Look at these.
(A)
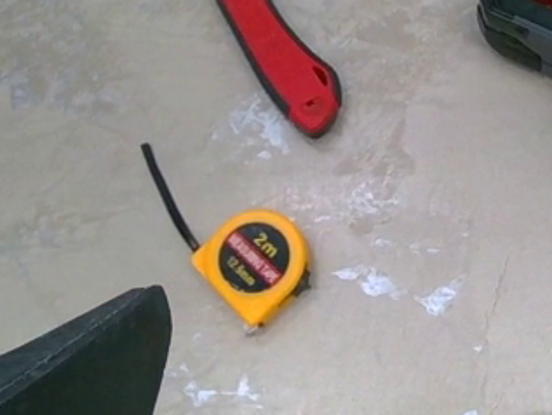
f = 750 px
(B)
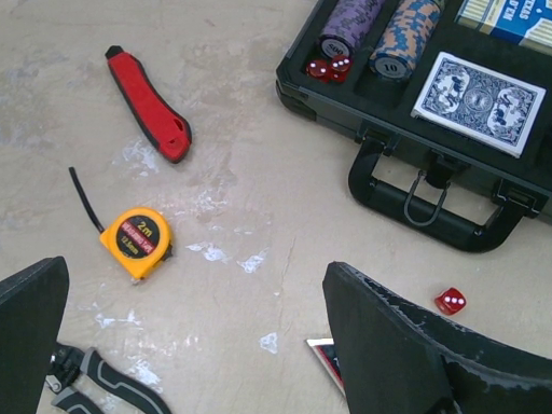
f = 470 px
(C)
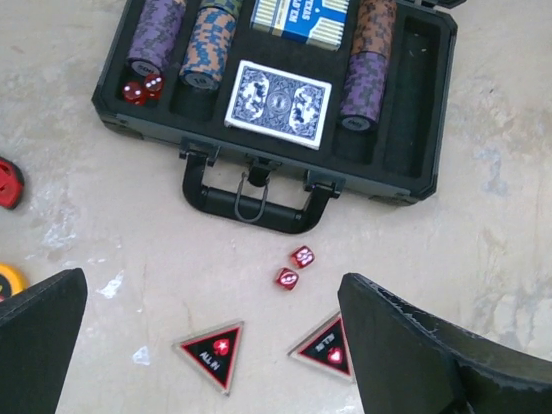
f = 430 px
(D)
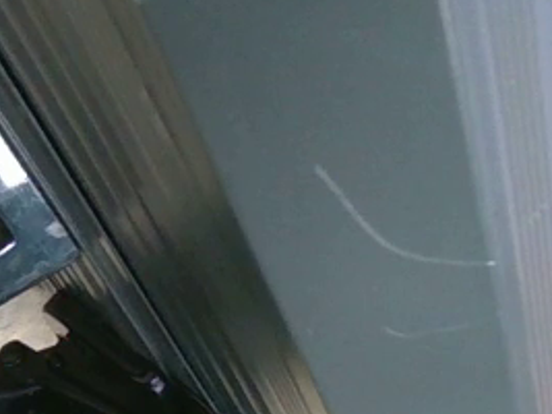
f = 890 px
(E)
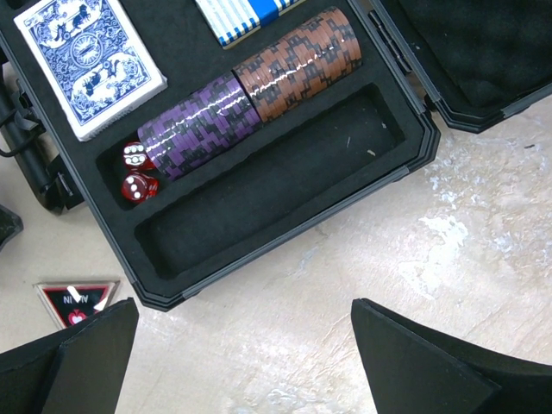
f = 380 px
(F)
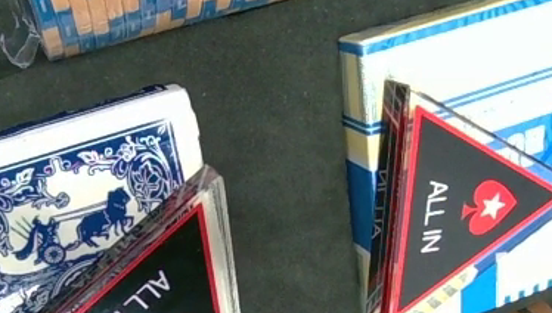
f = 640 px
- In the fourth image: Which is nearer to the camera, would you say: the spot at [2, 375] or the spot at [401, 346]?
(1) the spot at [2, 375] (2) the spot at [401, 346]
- (2)
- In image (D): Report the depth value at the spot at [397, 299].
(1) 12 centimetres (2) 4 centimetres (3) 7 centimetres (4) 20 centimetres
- (3)
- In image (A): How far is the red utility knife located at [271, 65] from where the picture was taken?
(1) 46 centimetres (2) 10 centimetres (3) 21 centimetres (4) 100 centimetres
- (1)
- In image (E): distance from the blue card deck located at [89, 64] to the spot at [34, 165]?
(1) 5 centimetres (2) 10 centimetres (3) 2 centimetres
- (2)
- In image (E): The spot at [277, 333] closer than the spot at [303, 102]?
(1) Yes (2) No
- (2)
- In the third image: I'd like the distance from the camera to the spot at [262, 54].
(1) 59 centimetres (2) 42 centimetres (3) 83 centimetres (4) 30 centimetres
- (2)
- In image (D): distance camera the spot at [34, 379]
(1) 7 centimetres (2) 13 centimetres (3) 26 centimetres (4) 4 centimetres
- (2)
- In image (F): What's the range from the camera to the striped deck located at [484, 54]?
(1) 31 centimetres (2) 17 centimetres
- (2)
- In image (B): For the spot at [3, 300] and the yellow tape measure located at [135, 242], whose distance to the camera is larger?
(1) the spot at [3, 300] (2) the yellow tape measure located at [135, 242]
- (2)
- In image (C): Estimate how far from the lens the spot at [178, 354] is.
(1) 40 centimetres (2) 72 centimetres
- (1)
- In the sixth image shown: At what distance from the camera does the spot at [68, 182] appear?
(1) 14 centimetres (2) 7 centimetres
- (1)
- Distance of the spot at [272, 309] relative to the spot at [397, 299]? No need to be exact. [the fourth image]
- 1 centimetre.
